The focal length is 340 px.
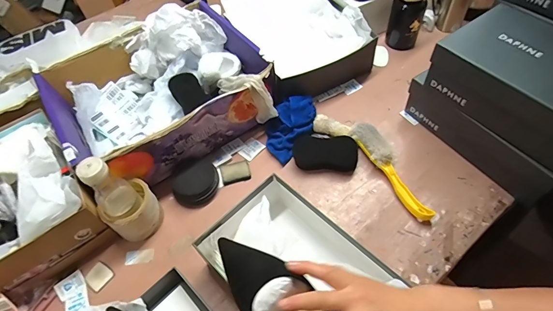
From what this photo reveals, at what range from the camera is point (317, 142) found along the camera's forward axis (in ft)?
2.250

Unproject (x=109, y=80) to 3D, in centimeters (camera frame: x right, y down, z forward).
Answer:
(-38.6, -17.3, 78.7)

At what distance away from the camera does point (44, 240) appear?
1.802 ft

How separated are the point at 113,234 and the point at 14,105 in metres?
0.364

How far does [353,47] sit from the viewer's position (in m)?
0.758

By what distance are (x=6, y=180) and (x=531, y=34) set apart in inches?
35.09

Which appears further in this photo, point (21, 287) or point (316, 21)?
point (316, 21)

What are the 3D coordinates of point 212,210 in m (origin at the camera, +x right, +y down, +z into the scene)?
(-0.122, 0.106, 0.651)

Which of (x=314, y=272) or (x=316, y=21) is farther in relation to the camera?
(x=316, y=21)

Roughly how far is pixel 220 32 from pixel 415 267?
611 millimetres

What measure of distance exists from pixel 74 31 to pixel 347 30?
769mm

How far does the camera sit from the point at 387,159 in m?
0.649

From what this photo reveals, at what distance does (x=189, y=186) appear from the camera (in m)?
0.645

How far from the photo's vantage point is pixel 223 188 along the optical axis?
672 millimetres

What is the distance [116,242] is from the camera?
624 millimetres

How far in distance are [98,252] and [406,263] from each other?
53.5cm

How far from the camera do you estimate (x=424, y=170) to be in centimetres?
66.1

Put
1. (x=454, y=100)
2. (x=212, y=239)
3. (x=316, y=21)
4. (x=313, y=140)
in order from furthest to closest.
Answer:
(x=316, y=21), (x=313, y=140), (x=454, y=100), (x=212, y=239)

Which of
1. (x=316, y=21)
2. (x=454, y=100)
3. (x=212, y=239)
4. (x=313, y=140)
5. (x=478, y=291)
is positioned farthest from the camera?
(x=316, y=21)

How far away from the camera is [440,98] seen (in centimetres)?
63.2

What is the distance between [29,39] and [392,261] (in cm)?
111.5

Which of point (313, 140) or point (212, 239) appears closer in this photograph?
point (212, 239)

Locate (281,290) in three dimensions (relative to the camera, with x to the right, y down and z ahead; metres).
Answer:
(0.005, 0.152, 0.383)
